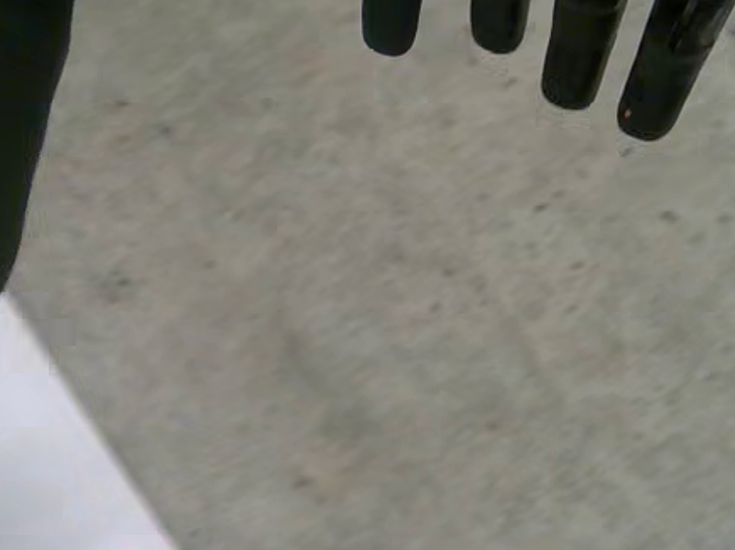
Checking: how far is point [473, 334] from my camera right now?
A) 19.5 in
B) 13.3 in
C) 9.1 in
A) 19.5 in
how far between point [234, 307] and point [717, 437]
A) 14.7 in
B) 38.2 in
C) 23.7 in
A) 14.7 in
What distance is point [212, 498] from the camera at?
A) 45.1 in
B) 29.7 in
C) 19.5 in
C) 19.5 in
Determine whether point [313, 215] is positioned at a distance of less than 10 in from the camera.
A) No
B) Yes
A) No
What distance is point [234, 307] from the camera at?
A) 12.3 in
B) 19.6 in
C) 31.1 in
B) 19.6 in
